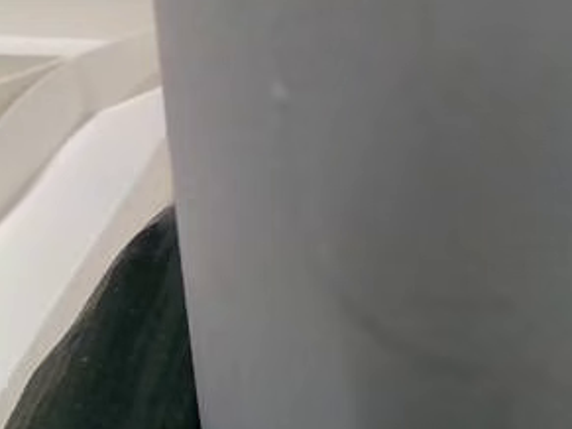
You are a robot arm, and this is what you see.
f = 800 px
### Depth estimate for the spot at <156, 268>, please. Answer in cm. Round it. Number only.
7

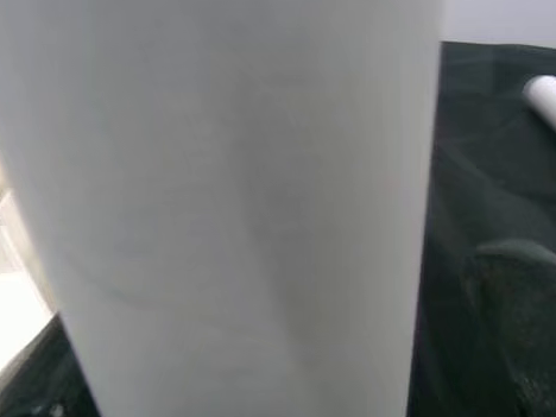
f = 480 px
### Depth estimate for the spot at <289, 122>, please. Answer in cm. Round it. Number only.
5

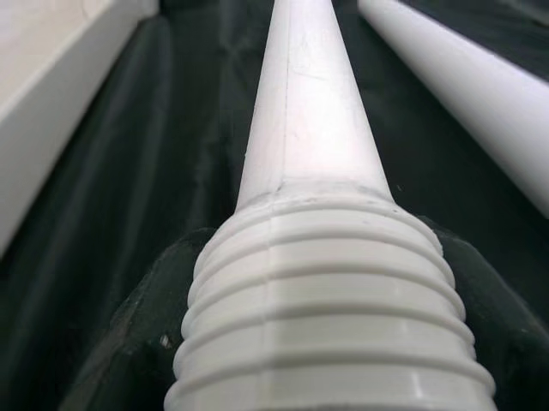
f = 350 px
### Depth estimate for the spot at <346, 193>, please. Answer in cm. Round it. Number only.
7

